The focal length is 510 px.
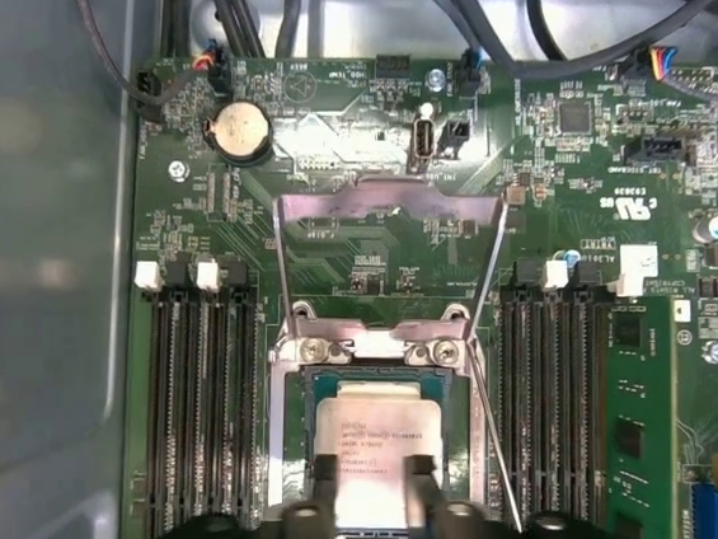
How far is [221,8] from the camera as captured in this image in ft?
0.660

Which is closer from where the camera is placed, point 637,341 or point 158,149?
point 637,341

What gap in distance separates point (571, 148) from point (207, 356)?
15.2 centimetres

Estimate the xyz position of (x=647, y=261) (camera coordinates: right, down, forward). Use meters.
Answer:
(0.104, -0.003, 0.184)

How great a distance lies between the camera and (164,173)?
0.185m

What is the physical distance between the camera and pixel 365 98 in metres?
0.189

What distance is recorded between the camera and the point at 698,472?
0.178 meters

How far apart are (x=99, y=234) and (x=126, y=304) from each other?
1.08 inches

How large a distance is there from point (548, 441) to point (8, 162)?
0.182m

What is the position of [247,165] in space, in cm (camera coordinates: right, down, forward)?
(-4.1, -3.8, 18.5)

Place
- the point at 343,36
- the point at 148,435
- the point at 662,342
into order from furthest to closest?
the point at 343,36 → the point at 148,435 → the point at 662,342

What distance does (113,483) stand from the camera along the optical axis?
0.562 feet

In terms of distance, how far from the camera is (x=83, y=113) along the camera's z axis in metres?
0.154

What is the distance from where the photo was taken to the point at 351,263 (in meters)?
0.183

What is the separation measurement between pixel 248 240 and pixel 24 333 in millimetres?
78

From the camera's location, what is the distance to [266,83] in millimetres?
189

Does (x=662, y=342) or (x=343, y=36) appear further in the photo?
(x=343, y=36)
